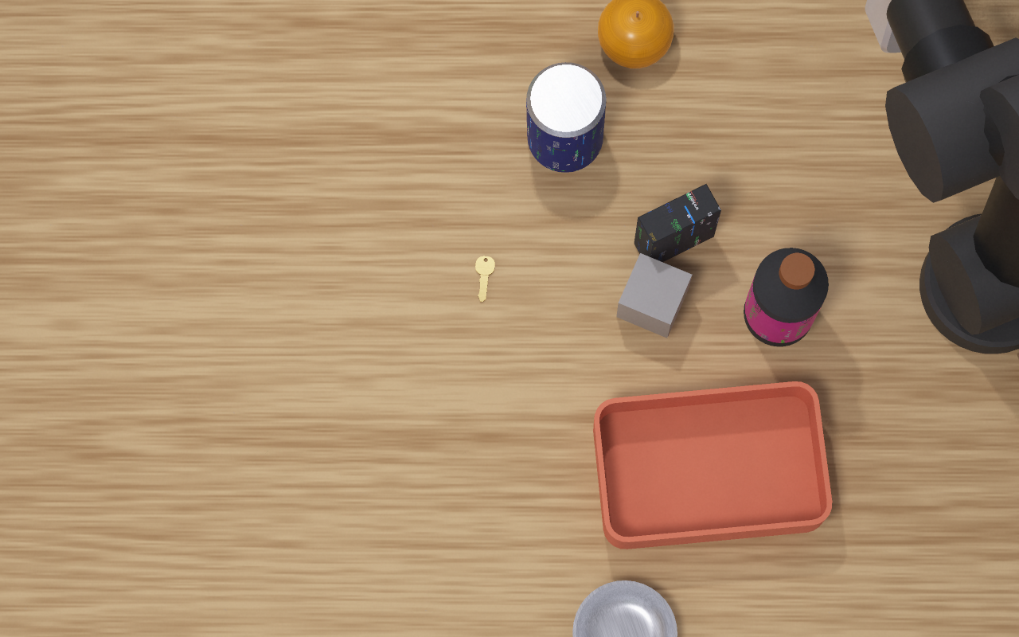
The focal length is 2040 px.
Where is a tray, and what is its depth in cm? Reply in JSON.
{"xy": [711, 465], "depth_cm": 190.7}
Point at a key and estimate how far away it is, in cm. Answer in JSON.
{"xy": [484, 273], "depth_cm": 195.7}
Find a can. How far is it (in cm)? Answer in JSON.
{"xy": [565, 117], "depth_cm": 188.2}
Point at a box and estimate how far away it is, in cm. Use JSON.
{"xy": [677, 224], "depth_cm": 187.8}
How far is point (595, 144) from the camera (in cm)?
193.7
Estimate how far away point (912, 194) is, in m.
1.972
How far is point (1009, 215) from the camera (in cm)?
169.5
